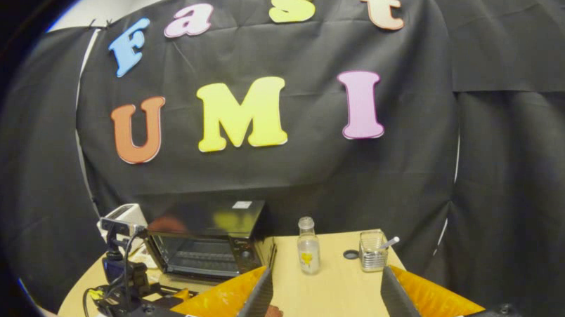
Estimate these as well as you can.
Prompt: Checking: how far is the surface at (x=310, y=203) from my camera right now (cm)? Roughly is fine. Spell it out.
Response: Eighty-three centimetres

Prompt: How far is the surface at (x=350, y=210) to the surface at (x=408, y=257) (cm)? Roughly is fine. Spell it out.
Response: Forty-two centimetres

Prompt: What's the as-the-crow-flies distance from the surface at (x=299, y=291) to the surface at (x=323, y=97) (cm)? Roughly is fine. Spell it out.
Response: Seventy-one centimetres

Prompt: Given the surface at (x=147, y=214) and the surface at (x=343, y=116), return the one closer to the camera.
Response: The surface at (x=343, y=116)

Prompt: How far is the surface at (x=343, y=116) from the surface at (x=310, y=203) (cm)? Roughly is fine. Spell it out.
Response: Thirty-nine centimetres

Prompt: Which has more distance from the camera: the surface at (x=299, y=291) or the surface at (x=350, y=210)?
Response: The surface at (x=350, y=210)

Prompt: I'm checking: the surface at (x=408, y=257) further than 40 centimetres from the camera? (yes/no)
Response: Yes

